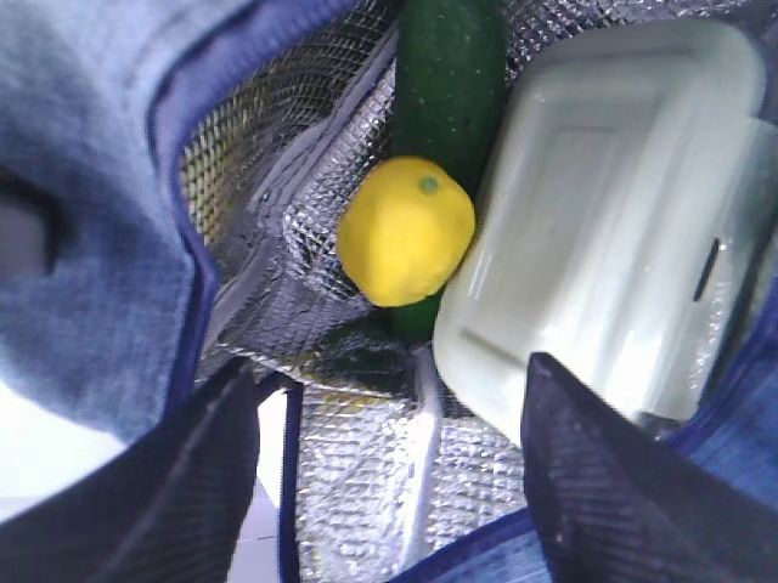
Input: How far should the jaws open to grab the lemon, in millimetres?
Output: 47 mm
Input: How far does the camera sit from the lunch box, in millimetres?
Output: 171 mm
Input: Could you tell me how far apart the lemon at x=404, y=232 and the lunch box at x=608, y=232 really are, in millimetres?
Output: 67 mm
Input: what is distance of the cucumber to the camera
Give it in millimetres.
Output: 208 mm
